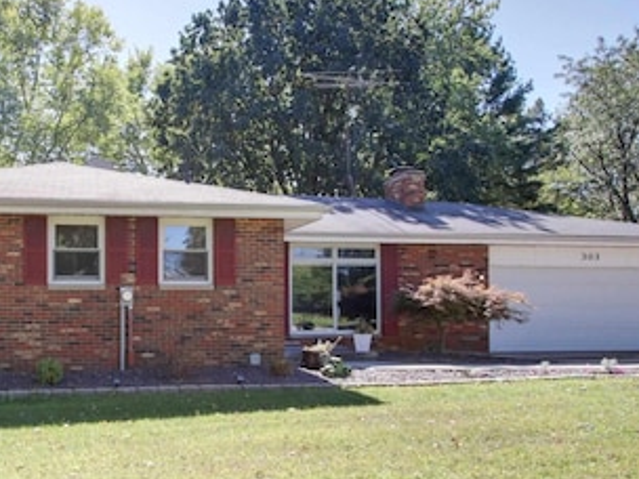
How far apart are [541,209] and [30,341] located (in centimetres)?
2830

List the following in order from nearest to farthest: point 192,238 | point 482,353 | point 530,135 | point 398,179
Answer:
1. point 192,238
2. point 482,353
3. point 398,179
4. point 530,135

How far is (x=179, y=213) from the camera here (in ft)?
37.6

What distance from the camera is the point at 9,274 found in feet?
35.2

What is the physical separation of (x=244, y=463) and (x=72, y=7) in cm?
2860

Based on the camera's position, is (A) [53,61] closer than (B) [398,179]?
No

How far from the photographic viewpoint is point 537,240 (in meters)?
17.7

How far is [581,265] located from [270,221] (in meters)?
9.15

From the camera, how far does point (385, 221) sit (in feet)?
57.7

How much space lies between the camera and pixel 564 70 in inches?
1286

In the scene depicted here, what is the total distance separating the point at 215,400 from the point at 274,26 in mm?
21269

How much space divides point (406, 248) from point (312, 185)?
43.1 feet

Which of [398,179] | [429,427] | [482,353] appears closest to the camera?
[429,427]

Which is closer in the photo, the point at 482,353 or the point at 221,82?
the point at 482,353

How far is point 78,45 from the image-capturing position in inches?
1192

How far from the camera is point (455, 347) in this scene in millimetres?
16910

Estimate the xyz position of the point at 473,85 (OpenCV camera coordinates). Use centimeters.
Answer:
(635, -652, 3271)

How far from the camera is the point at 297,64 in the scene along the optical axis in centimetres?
2828

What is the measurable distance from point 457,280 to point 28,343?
8.99m

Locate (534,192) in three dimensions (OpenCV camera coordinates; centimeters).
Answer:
(907, -200, 3357)

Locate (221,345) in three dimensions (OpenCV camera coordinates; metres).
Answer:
(-1.62, 1.75, 11.86)

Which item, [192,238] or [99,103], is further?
[99,103]

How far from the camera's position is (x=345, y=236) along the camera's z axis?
1634cm
